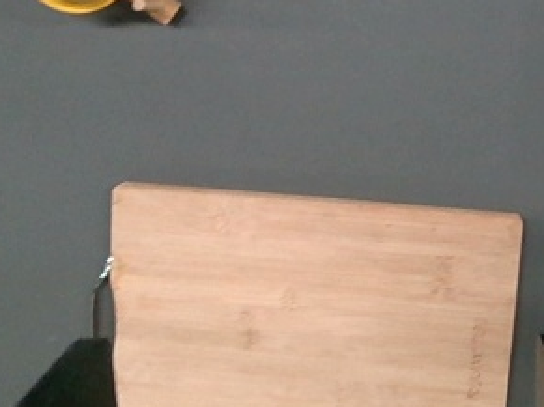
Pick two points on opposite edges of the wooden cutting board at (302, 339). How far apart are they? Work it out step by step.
True size ≈ 32.4 cm
Edges: (117, 324), (508, 356)
Size in the image = √((508 - 117)² + (356 - 324)²) = 392 px
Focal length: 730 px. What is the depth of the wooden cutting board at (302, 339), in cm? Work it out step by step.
Depth = focal length · true size / size in the image = 730 · 32.4 / 392 = 60.3 cm
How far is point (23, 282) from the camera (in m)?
0.62
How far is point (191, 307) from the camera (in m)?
0.60
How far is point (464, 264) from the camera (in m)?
0.58
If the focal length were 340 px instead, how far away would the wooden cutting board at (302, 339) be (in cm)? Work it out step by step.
Depth = focal length · true size / size in the image = 340 · 32.4 / 392 = 28.1 cm
